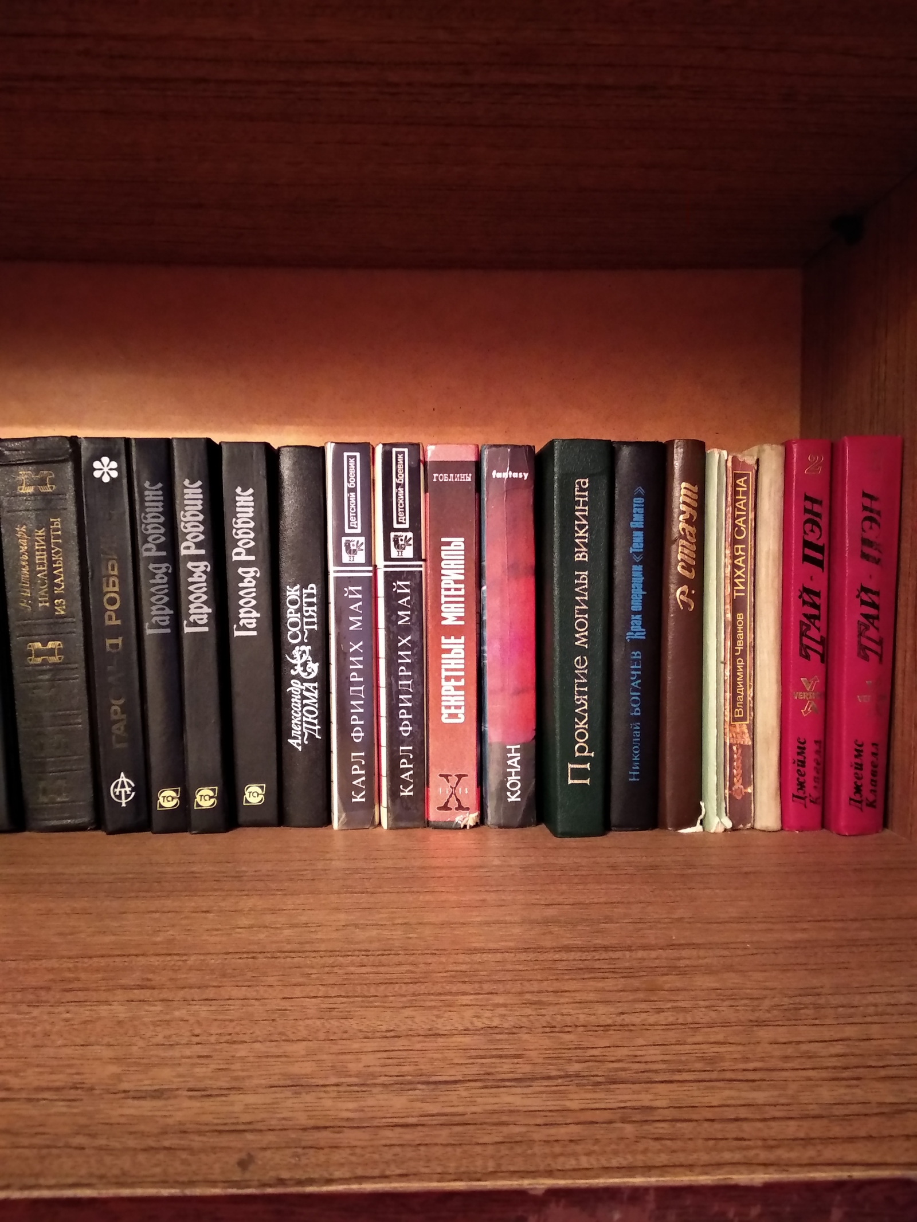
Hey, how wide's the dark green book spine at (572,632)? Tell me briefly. The estimated width of the dark green book spine at (572,632) is 3.4 cm.
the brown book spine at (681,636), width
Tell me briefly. The brown book spine at (681,636) is approximately 1.9 cm in width.
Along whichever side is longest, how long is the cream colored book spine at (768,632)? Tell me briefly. The estimated length of the cream colored book spine at (768,632) is 20.4 cm.
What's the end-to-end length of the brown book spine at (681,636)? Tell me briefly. Taking its longest dimension, the brown book spine at (681,636) measures about 20.4 cm.
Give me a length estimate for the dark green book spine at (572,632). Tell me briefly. The longest side of the dark green book spine at (572,632) is approximately 20.3 cm.
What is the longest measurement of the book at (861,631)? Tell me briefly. Based on the photo, the length of the book at (861,631) is estimated at 20.7 cm.
